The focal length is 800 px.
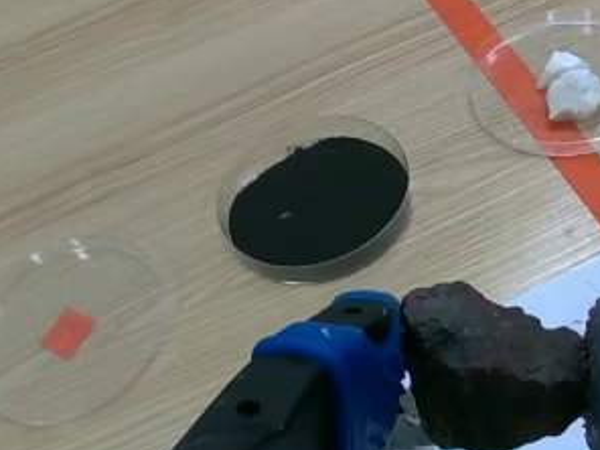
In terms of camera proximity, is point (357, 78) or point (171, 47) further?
point (171, 47)

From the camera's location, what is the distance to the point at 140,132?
0.442m

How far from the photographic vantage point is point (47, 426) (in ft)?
1.108

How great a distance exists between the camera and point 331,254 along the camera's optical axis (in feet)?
1.145

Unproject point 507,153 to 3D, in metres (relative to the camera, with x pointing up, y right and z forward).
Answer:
(0.033, 0.095, 0.364)

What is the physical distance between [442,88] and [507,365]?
11.32 inches

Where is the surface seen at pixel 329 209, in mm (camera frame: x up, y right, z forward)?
(6, 14, 368)

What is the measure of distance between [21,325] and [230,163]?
0.122 meters

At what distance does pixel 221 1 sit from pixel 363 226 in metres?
0.206

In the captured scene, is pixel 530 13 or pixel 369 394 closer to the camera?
pixel 369 394

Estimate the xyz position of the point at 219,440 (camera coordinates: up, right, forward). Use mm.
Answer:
(-27, -10, 98)

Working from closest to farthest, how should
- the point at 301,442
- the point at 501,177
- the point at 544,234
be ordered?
the point at 301,442 → the point at 544,234 → the point at 501,177

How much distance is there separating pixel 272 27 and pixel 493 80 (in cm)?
13.7

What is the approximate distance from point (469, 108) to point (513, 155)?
3.9 centimetres

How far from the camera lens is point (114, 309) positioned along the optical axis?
0.369 meters

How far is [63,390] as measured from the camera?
1.141 ft

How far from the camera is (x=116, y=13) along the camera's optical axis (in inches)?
20.39

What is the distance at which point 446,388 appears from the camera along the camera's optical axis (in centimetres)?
13.6

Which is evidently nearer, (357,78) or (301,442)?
(301,442)

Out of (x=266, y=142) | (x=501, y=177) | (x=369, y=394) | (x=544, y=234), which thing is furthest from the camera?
(x=266, y=142)

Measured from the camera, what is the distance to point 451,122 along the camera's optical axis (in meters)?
0.386

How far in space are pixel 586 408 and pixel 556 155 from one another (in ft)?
0.771

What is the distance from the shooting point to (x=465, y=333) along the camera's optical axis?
138 millimetres
